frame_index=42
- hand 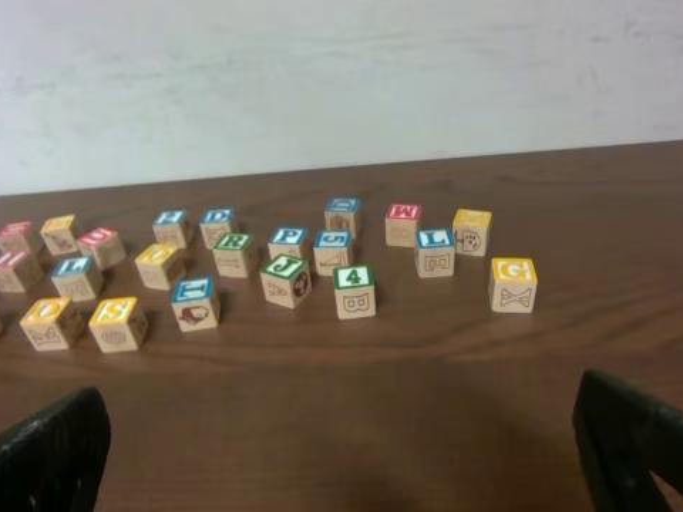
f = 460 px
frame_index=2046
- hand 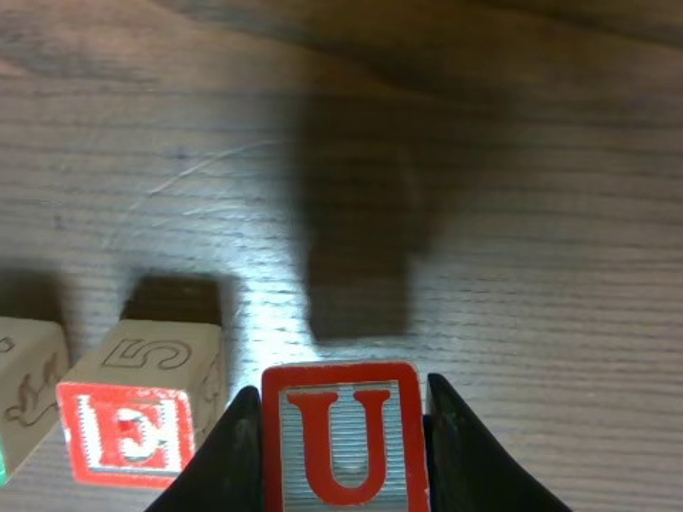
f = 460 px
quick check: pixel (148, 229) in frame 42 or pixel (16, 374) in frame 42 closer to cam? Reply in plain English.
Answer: Looks like pixel (16, 374) in frame 42.
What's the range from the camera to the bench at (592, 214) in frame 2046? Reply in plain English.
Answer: Roughly 11.7 centimetres from the viewpoint.
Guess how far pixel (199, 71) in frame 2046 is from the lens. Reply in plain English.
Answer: 10.6 centimetres from the camera.
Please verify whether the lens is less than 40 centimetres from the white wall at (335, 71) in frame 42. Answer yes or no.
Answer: No.
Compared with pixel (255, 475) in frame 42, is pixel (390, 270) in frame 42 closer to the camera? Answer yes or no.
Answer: No.
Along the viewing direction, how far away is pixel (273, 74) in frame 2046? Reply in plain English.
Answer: Approximately 10.6 centimetres.
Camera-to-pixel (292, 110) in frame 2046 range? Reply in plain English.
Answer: 10.9 centimetres from the camera.
